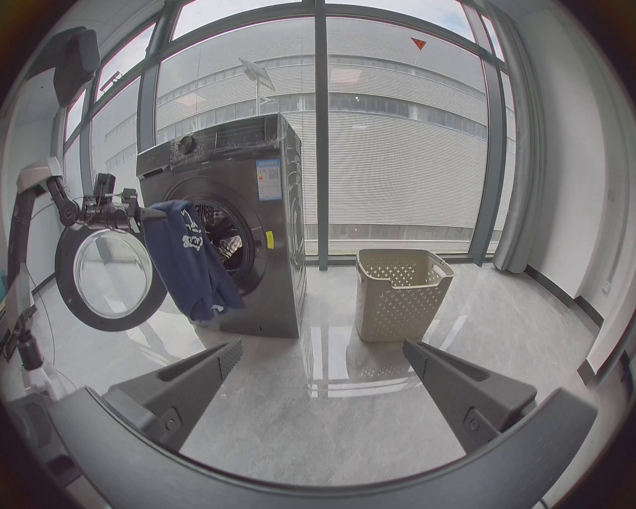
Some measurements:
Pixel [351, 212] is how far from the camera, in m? About 1.277m from the camera.
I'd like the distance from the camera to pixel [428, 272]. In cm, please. It's about 73.6cm away.
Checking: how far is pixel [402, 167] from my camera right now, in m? Roughly 1.119m from the viewpoint.
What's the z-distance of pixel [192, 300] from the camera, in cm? Looks like 38.2cm.
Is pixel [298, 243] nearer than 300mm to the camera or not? Nope.
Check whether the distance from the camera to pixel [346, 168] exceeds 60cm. Yep.
